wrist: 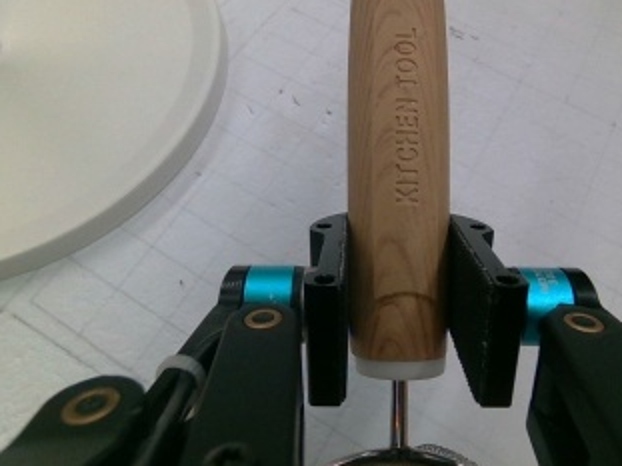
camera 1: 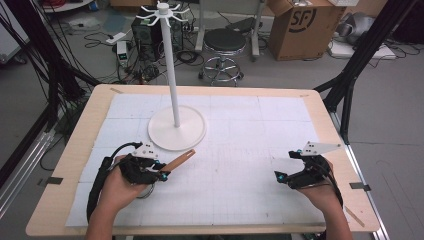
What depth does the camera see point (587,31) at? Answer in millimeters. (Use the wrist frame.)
215mm

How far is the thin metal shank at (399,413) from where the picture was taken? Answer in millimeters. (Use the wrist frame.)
89mm

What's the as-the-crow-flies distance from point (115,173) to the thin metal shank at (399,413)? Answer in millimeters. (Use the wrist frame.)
144mm

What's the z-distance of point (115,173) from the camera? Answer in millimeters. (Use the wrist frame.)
179mm

